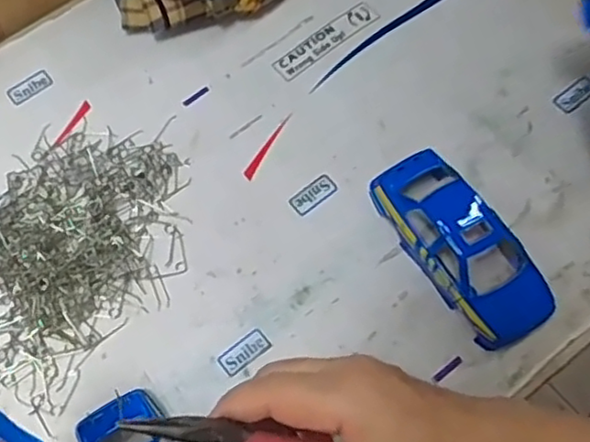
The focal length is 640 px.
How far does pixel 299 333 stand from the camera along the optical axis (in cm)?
40.3

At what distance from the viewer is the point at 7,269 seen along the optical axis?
39.7 centimetres

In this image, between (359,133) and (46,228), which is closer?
(46,228)

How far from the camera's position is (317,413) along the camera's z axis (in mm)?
269

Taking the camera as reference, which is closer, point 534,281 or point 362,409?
point 362,409

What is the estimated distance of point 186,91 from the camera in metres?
0.469

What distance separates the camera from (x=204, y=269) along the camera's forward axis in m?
0.413

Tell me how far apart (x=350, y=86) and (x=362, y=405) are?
0.276 m

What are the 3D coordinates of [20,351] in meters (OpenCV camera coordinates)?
(-0.171, 0.082, 0.377)

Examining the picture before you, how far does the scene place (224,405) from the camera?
285 mm

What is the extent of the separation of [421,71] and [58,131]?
0.883 ft

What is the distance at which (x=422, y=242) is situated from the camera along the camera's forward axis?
0.412 meters

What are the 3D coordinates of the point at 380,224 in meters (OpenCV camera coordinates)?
(0.054, 0.004, 0.434)

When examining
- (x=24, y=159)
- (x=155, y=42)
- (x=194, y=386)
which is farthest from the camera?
(x=155, y=42)

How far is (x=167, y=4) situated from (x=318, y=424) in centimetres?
31.6

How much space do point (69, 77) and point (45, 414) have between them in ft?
0.803

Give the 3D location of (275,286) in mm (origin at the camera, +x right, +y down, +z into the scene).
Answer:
(-14, 43, 413)

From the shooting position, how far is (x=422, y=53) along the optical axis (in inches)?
19.86

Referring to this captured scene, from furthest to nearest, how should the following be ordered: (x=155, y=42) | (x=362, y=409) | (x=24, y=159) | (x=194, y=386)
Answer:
(x=155, y=42), (x=24, y=159), (x=194, y=386), (x=362, y=409)

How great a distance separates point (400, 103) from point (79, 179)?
0.232 meters

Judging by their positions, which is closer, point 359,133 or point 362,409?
point 362,409

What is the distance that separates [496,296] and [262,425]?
187 mm

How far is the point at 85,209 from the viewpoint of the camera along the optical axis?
416mm
